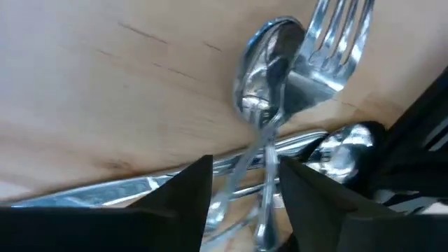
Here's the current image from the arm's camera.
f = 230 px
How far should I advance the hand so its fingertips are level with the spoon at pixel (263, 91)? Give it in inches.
About 0.8 in
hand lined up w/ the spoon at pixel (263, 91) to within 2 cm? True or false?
False
